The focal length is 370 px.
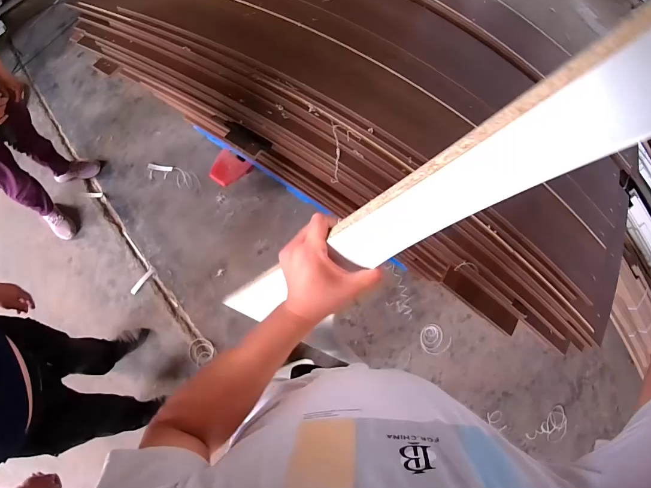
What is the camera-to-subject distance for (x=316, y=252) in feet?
1.390

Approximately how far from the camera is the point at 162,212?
156.3cm

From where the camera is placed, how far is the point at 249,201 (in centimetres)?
163.3

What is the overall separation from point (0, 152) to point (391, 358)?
175.1 cm

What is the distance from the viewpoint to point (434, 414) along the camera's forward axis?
0.311 m

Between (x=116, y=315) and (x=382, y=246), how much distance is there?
1.446 metres

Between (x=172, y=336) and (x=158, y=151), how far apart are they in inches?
35.97

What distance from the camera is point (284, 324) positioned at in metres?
0.438

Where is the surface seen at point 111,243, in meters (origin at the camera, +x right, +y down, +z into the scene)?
(-0.965, -0.007, 1.468)

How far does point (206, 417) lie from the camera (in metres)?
0.391

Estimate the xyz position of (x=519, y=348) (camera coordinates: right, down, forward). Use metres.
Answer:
(1.044, 0.522, 1.687)

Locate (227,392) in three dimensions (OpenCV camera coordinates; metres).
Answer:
(-0.113, 0.179, 0.405)

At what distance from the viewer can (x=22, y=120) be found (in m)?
0.932

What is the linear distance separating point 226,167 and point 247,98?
2.355 ft

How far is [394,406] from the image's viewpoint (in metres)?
0.327

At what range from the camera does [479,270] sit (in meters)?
0.921
